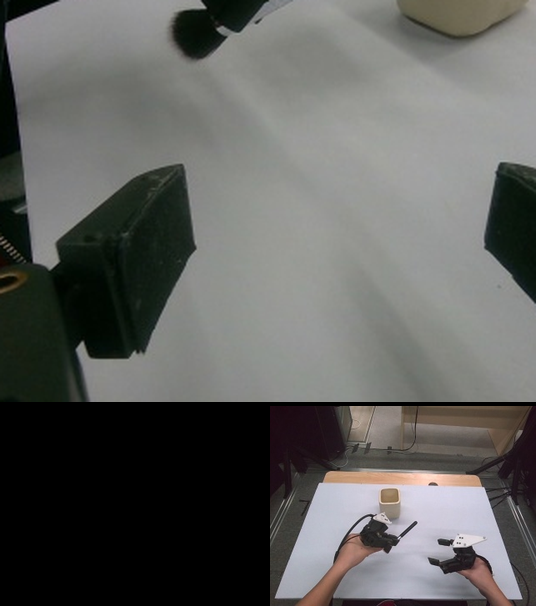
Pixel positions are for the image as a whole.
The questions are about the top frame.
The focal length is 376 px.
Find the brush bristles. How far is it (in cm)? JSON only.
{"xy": [193, 33], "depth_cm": 18.9}
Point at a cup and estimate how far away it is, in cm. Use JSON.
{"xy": [460, 7], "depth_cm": 25.0}
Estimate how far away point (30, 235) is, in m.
0.227
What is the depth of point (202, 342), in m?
0.164
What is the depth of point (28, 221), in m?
0.232
